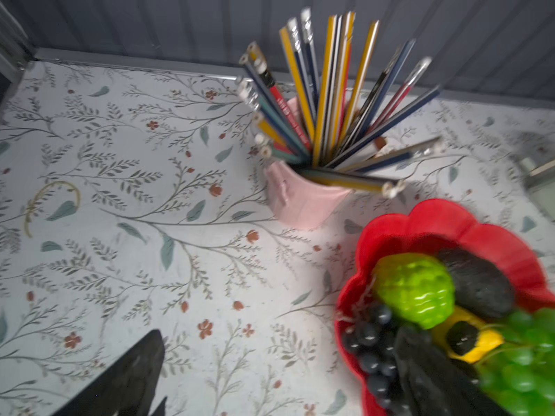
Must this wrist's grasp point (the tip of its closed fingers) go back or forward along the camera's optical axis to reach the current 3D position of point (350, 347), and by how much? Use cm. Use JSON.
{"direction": "forward", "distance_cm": 10.7}

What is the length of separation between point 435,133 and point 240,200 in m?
0.322

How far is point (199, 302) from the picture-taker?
0.255 meters

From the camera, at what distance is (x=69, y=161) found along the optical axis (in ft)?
0.962

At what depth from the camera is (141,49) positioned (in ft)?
1.225

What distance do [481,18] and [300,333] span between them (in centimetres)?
46.5

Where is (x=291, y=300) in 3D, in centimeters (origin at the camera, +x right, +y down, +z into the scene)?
(1.6, 9.8, 26.5)

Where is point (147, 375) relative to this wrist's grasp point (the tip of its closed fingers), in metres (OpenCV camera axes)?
(-0.046, 0.005, -0.011)

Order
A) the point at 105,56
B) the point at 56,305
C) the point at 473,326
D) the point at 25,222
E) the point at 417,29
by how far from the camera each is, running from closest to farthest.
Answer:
the point at 473,326, the point at 56,305, the point at 25,222, the point at 417,29, the point at 105,56

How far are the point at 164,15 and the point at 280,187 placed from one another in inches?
12.17

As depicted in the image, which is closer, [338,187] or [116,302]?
[338,187]

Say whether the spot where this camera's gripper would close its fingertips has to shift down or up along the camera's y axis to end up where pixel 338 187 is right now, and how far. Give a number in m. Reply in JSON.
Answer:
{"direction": "up", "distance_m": 0.066}

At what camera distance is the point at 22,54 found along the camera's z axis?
35.8cm

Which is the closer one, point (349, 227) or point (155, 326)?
point (155, 326)

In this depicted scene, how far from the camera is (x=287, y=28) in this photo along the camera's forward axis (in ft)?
0.593

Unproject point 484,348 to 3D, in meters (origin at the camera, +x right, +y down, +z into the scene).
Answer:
(0.187, 0.119, 0.210)

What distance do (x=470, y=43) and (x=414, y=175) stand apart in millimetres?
217

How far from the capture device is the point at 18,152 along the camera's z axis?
29.0 centimetres

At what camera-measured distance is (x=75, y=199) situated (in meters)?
0.278

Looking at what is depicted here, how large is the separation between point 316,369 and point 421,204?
20.3 centimetres

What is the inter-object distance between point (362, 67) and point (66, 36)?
0.447 meters

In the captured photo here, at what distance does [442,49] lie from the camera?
0.367 m

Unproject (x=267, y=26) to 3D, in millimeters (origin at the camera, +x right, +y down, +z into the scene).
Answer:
(-15, -249, 342)

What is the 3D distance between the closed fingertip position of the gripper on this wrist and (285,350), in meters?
0.178

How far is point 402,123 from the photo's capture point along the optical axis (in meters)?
0.369

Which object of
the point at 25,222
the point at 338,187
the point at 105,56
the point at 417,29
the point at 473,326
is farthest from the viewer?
the point at 105,56

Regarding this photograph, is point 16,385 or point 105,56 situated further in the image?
point 105,56
